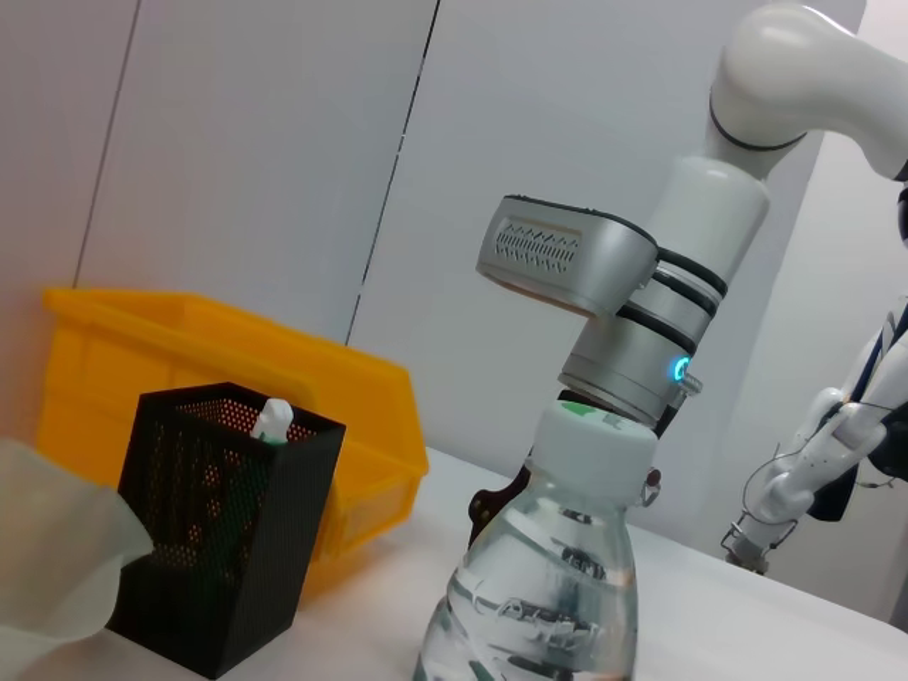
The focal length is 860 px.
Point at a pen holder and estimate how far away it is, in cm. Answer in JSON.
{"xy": [229, 504], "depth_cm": 37.6}
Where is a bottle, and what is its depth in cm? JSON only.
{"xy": [541, 602], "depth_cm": 22.0}
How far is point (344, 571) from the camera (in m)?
0.537
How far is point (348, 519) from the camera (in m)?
0.469
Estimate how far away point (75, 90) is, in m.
0.507
